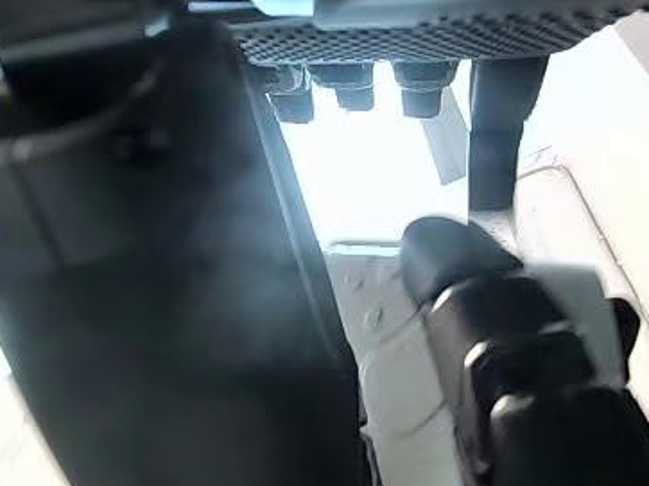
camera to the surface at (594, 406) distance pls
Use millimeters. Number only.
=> 82
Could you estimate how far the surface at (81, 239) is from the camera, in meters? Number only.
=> 0.053
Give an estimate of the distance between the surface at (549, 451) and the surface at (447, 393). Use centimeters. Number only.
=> 2.3
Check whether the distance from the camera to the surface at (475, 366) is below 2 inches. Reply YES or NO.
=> NO
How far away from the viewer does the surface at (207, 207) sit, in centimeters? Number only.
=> 5.6
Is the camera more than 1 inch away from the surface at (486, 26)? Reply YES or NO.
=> YES
